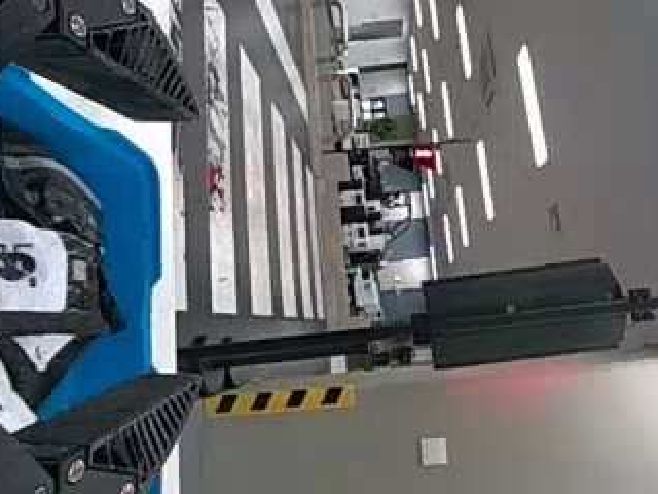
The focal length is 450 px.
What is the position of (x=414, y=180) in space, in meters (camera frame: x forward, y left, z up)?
(8.454, -1.638, 1.281)

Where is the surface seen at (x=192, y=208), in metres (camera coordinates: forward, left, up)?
(2.526, 0.750, 0.211)

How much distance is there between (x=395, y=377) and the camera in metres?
2.478

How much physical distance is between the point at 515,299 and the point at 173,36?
2218 mm

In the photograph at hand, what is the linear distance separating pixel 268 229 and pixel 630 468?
10.017 feet

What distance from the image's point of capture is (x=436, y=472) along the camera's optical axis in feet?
7.100

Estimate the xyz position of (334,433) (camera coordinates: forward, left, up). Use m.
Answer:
(2.282, -0.029, -0.951)

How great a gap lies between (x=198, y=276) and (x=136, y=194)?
2.154m

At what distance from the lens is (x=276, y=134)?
15.159 ft

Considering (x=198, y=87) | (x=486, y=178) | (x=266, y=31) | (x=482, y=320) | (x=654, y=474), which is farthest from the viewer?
(x=486, y=178)

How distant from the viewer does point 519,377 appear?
7.164 ft

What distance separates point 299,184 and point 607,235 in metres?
3.598

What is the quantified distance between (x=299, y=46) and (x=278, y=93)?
231.5 centimetres

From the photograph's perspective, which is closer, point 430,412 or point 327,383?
point 430,412

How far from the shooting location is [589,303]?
1497 mm

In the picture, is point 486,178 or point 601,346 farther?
point 486,178

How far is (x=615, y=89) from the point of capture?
2.974m

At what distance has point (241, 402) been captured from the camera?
7.861 ft

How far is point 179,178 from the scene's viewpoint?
94.92 inches

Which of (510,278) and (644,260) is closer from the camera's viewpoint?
(510,278)

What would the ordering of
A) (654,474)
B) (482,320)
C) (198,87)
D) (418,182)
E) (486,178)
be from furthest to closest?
(418,182) > (486,178) > (198,87) > (654,474) > (482,320)

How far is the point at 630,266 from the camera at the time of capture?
9.760 ft

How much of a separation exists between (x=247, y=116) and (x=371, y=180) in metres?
4.923
